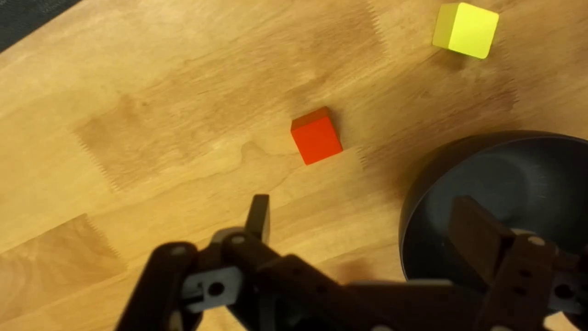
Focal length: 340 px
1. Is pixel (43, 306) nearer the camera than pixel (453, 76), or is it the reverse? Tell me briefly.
Pixel (453, 76) is nearer.
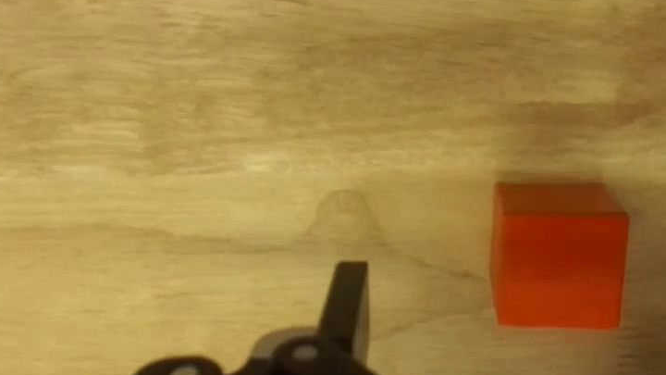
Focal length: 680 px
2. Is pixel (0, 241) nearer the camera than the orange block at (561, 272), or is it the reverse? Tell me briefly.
The orange block at (561, 272) is nearer.
